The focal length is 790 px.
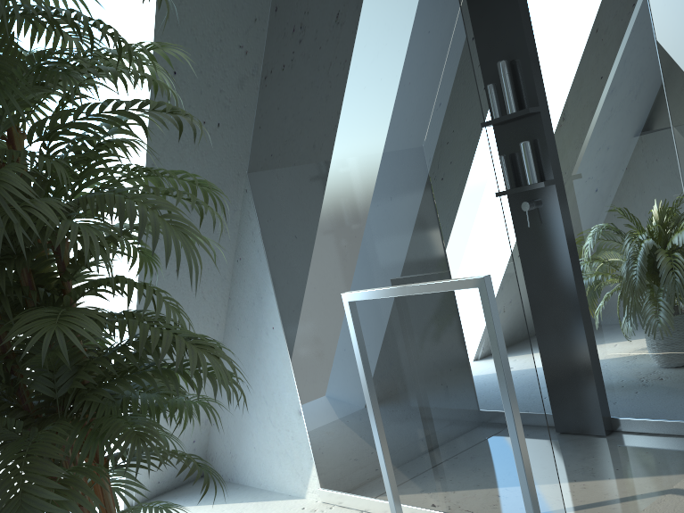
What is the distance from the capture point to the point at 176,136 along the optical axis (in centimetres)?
285

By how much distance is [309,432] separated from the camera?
10.4 ft

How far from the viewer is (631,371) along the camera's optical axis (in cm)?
313

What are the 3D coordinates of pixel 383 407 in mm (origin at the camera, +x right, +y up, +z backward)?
(145, -534, -2777)

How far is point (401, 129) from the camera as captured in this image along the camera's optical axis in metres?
2.44

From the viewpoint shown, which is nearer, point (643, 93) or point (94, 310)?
point (94, 310)

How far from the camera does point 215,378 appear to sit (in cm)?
160

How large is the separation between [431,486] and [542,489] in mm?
486

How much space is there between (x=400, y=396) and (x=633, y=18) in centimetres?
159

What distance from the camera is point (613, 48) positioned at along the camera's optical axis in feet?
9.64

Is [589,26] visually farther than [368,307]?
Yes

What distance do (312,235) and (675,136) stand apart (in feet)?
4.38

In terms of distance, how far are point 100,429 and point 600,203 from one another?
2188 mm

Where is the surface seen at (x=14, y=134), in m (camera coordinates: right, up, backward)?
(-0.75, 0.28, -1.84)

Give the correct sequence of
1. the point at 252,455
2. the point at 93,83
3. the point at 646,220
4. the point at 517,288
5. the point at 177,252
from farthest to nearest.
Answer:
the point at 252,455 > the point at 646,220 > the point at 517,288 > the point at 93,83 > the point at 177,252

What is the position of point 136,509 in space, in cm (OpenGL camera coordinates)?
(-54, -67, -207)

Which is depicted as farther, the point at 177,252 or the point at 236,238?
the point at 236,238

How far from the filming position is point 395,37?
2.39 m

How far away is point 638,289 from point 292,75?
1.55 metres

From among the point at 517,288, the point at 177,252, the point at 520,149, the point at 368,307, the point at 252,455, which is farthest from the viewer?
the point at 252,455

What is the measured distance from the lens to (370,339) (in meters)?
2.76

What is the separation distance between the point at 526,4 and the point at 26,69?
7.21 ft

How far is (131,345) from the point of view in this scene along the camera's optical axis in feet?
5.15
